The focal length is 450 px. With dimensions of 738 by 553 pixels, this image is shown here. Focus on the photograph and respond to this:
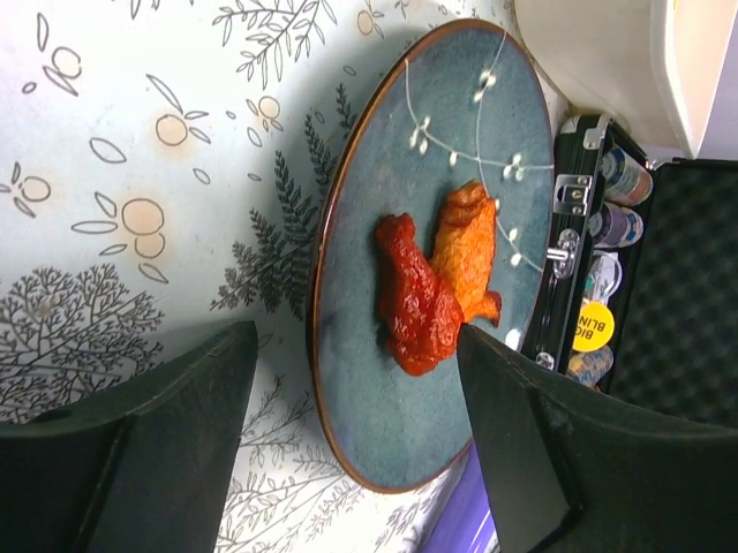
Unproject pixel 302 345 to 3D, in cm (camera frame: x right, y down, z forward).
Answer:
(-2.2, 2.5, 17.4)

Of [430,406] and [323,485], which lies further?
[430,406]

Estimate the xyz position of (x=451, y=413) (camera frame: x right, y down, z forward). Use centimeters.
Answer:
(5.1, 7.4, 25.1)

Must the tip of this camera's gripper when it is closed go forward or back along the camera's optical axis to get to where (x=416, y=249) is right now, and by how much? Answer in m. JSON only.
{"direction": "forward", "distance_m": 0.026}

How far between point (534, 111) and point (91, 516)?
25.1 centimetres

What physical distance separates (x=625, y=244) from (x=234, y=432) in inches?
17.89

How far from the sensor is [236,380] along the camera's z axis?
12.6cm

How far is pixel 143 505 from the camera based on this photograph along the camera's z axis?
0.07 m

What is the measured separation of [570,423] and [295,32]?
5.29 inches

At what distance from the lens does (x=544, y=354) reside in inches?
13.68

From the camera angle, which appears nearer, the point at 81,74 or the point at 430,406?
the point at 81,74

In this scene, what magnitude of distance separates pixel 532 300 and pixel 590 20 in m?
0.16

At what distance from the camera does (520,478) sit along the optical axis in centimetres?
9.0

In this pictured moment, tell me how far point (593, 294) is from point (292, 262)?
370mm

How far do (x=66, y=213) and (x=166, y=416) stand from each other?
2.22 inches

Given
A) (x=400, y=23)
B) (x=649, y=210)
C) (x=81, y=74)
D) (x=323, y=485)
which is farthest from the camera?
(x=649, y=210)

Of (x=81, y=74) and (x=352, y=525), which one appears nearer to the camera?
(x=81, y=74)

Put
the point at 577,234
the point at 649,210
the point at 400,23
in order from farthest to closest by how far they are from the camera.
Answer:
1. the point at 649,210
2. the point at 577,234
3. the point at 400,23

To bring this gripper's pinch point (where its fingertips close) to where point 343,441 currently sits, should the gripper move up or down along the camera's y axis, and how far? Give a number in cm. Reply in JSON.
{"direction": "down", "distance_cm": 4.0}

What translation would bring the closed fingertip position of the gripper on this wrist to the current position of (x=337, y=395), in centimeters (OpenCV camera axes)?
(-0.7, 2.4, 1.7)

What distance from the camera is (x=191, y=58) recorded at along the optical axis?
118 mm

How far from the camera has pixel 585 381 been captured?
1.308ft

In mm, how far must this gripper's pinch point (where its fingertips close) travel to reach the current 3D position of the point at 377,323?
43

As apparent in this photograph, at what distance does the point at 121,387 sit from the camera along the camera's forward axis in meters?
0.09

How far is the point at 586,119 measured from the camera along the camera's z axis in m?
0.32

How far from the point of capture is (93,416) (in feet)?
0.24

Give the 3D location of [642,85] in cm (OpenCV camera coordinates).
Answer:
(15.3, -10.6, 24.2)
